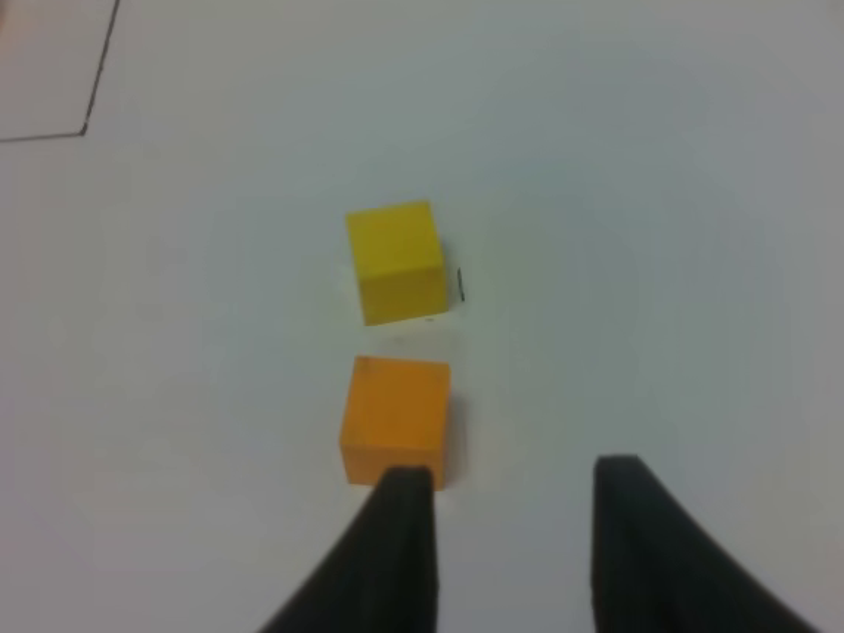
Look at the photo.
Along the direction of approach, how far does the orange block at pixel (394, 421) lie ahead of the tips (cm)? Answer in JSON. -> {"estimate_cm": 21.3}
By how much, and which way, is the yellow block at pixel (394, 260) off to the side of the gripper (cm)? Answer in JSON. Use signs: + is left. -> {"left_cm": 3.1}
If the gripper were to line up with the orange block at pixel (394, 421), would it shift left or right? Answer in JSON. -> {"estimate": "left"}
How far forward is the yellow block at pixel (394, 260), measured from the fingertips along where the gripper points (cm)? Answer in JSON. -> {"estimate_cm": 28.3}
